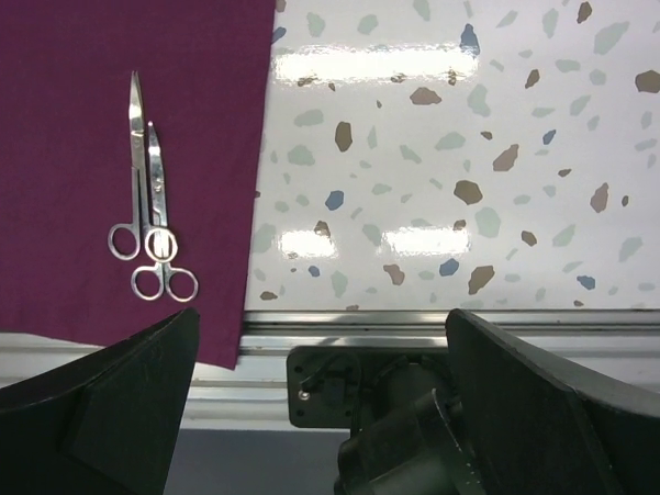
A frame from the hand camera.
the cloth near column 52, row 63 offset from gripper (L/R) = left by 19 centimeters
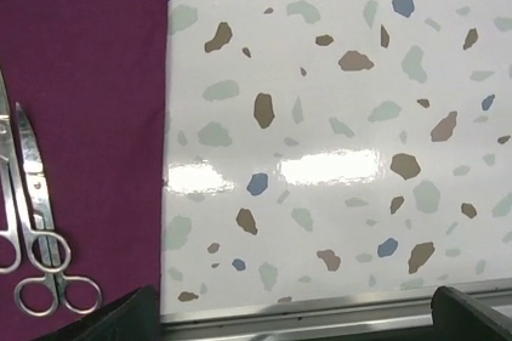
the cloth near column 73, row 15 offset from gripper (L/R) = left by 12 centimeters
